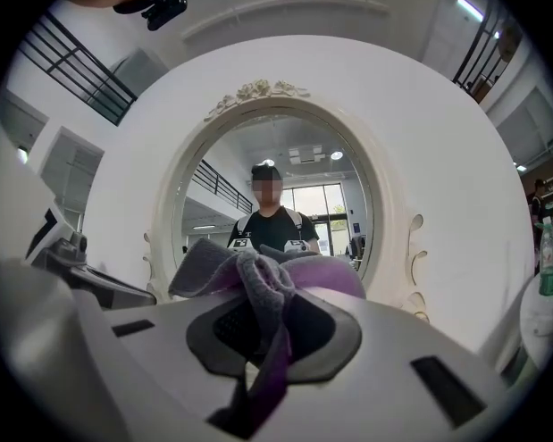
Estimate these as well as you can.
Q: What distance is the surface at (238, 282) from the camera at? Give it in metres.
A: 0.093 metres
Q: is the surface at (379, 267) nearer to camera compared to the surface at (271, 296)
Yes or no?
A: no
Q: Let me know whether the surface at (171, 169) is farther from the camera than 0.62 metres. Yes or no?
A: no
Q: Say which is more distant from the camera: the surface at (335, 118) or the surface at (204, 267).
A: the surface at (335, 118)
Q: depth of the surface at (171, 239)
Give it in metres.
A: 0.284 metres
